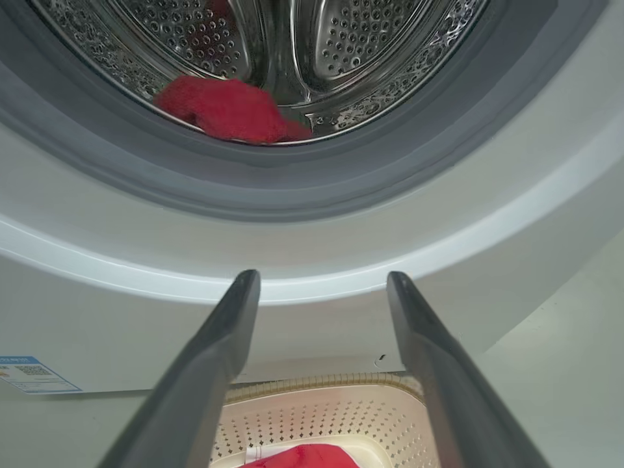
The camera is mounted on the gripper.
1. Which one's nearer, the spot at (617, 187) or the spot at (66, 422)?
The spot at (617, 187), it seems.
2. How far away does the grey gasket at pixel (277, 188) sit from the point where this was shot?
20.1cm or so.
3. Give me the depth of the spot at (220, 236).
22.6cm, roughly.
